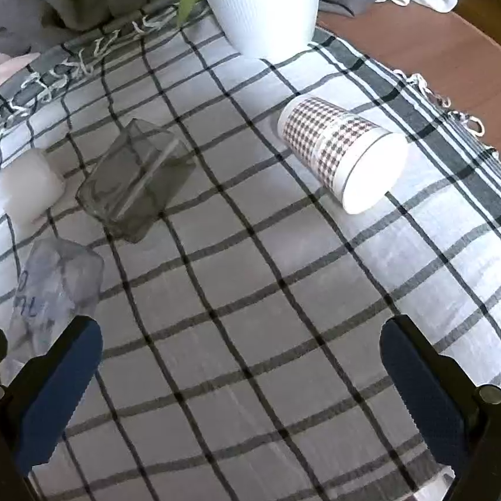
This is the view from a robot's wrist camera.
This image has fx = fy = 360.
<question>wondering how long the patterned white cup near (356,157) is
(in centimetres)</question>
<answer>10.6 cm.</answer>
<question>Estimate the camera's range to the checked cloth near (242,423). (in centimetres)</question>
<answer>23.1 cm.</answer>
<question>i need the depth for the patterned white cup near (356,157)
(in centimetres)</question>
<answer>23.5 cm.</answer>
